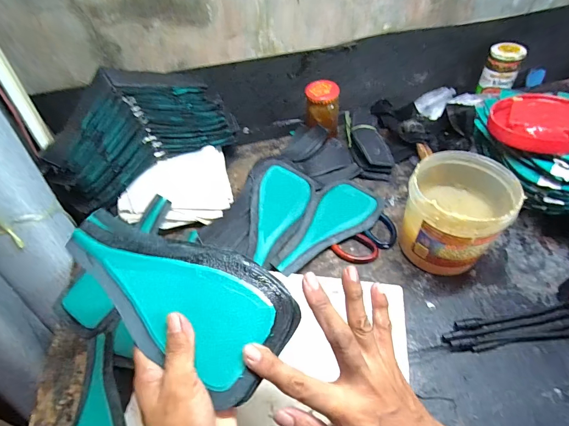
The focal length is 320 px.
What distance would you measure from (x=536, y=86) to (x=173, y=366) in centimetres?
89.8

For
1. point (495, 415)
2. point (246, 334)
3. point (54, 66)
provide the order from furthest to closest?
1. point (54, 66)
2. point (495, 415)
3. point (246, 334)

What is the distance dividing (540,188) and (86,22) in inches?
28.15

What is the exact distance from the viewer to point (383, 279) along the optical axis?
456 mm

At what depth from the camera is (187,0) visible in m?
0.523

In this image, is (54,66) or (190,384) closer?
(190,384)

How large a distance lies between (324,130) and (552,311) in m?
0.435

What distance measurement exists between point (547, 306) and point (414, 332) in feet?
0.577

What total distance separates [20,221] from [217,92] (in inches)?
15.38

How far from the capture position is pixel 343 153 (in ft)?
2.023

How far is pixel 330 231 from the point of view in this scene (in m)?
0.500

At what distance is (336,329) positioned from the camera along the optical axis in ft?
0.768

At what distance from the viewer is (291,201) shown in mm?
528

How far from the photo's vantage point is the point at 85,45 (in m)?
0.547

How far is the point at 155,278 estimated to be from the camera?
0.907 ft

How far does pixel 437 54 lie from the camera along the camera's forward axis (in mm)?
664

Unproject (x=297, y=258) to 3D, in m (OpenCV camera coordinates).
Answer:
(0.019, 0.066, 0.466)

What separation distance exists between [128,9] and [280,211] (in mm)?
404

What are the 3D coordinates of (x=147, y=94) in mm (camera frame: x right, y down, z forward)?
(-215, -186, 510)

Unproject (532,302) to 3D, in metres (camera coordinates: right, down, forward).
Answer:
(0.320, 0.115, 0.418)

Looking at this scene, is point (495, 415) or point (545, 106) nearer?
point (495, 415)

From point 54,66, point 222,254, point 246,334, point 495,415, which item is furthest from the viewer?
point 54,66

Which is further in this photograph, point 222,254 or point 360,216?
point 360,216
